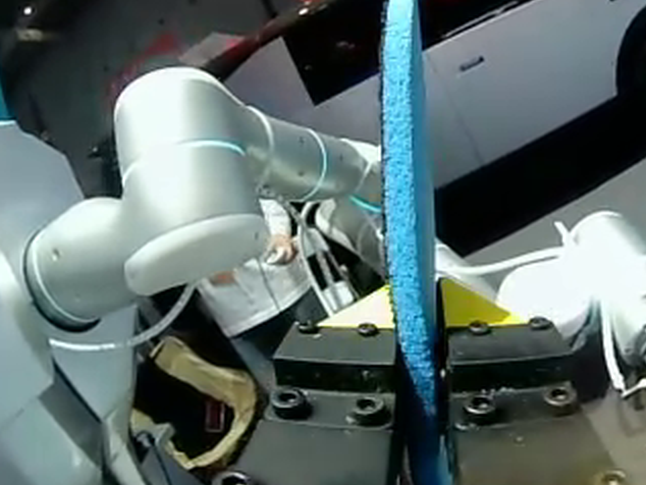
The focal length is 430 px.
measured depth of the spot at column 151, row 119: 0.34 m
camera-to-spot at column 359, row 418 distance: 0.08 m
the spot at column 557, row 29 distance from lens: 2.08 m
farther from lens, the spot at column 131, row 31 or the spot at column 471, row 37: the spot at column 131, row 31
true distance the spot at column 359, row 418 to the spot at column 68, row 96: 7.55 m
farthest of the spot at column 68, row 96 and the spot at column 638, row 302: the spot at column 68, row 96
